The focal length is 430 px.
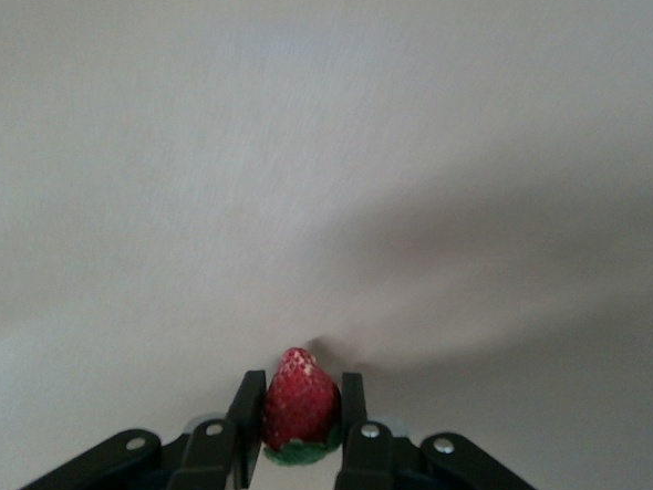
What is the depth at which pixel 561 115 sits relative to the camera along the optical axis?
145mm

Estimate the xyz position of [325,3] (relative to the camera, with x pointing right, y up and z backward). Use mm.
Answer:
(0, 88, -155)

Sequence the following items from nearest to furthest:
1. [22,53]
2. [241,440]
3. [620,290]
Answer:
1. [241,440]
2. [620,290]
3. [22,53]

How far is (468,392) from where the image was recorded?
6.41 inches

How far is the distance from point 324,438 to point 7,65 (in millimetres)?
198

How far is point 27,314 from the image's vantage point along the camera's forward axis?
197mm

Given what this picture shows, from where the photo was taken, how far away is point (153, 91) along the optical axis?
0.563 ft

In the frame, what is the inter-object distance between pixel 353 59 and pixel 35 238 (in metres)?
0.157

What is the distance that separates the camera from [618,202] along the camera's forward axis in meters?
0.145

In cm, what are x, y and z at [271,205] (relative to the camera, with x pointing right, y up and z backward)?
(-2.1, 1.6, -16.8)

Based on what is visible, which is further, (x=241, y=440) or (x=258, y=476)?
(x=258, y=476)

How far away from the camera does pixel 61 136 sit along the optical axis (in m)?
0.182

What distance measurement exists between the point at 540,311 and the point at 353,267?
7.0 cm

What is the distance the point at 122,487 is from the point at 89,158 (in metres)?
0.134

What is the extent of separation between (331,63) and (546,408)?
15.1cm

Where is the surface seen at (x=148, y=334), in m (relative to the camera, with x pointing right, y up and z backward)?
(-0.077, -0.039, -0.186)

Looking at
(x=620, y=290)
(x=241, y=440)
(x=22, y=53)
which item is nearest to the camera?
(x=241, y=440)

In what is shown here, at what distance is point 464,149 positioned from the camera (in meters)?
0.152

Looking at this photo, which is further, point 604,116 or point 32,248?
point 32,248

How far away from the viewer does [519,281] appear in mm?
154

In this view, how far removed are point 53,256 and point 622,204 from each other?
22.8 cm

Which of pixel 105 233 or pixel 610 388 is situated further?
pixel 105 233

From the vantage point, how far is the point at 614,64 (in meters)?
0.140
